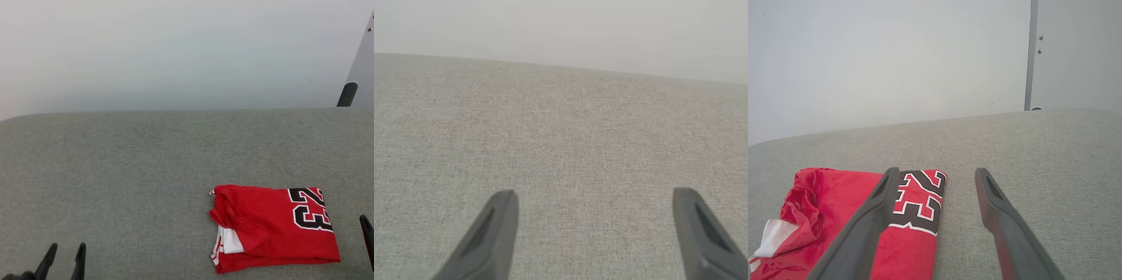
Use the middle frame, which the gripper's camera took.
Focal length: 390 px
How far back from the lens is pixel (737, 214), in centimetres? ~26.4 cm.
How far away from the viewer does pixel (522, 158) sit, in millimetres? ~305 mm.
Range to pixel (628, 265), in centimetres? ~22.9 cm.
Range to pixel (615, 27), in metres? ~0.649 m.
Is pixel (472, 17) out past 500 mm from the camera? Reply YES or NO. YES.
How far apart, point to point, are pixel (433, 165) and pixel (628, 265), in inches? ~6.2 in.
